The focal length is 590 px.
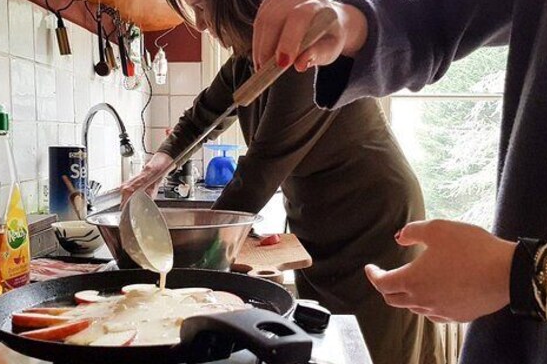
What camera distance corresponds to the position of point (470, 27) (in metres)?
0.78

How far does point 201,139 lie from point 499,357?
0.59 meters

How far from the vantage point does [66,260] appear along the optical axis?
1084mm

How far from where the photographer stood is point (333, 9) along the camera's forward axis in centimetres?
69

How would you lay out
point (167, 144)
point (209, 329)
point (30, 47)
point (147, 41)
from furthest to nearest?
1. point (147, 41)
2. point (167, 144)
3. point (30, 47)
4. point (209, 329)

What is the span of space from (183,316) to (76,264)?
45cm

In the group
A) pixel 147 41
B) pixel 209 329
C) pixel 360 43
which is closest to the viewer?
pixel 209 329

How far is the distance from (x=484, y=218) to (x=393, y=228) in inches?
56.1

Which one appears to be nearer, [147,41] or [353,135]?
[353,135]

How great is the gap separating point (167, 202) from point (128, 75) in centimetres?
65

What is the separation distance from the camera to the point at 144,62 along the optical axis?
249 centimetres

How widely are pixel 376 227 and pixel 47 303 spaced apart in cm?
86

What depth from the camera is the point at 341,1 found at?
0.75 meters

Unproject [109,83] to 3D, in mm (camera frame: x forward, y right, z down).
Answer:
(2115, -590, -354)

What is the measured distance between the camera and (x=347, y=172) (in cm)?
144

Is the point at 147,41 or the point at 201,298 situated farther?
the point at 147,41

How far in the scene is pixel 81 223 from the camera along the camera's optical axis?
1.19 meters

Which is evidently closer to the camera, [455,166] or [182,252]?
[182,252]

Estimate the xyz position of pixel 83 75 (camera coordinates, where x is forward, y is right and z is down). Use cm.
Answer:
(182, -59, -33)

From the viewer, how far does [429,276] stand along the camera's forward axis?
0.47 metres

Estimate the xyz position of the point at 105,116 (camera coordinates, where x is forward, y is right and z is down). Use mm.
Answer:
(2091, -596, -233)

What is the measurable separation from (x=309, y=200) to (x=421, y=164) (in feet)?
4.64

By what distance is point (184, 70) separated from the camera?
2707 mm
